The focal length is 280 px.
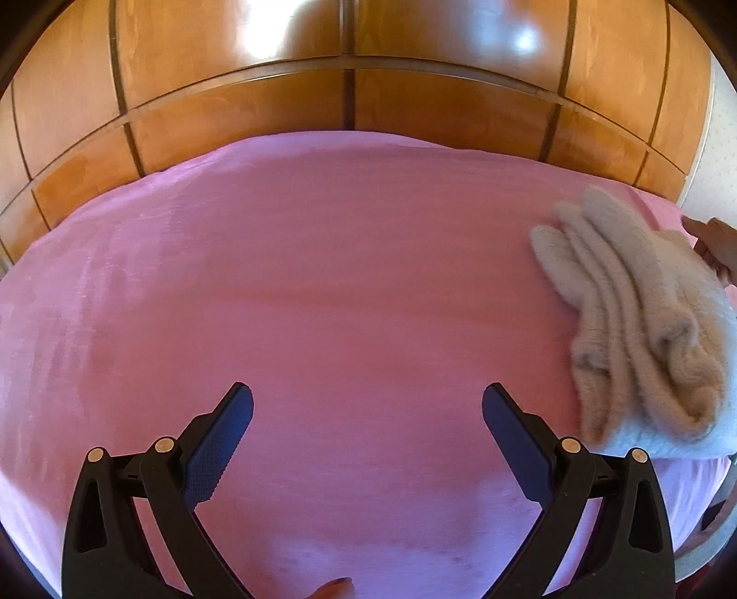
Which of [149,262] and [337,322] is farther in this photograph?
[149,262]

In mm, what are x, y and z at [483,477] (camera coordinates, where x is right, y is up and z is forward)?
(56, -84, 113)

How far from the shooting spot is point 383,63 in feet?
0.975

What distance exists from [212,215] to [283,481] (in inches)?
9.71

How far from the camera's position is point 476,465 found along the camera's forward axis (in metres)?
0.117

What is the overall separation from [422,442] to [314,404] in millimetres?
57

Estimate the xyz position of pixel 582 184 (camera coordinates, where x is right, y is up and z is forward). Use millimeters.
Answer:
(360, 205, 345)

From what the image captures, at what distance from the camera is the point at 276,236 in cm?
22.1

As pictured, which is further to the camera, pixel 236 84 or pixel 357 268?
pixel 236 84

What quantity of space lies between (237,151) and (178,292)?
25.4 cm

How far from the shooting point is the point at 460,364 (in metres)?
0.153

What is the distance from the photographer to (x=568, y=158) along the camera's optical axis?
1.393 ft

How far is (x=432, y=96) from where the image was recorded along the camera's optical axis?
0.343 meters

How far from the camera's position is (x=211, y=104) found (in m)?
0.299

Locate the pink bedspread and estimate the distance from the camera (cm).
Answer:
(323, 277), 19.3 cm

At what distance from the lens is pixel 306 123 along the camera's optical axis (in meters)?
0.361

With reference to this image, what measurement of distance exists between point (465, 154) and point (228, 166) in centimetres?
33.2

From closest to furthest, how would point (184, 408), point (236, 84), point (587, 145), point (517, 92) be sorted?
1. point (184, 408)
2. point (236, 84)
3. point (517, 92)
4. point (587, 145)

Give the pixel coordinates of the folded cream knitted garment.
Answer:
(646, 331)
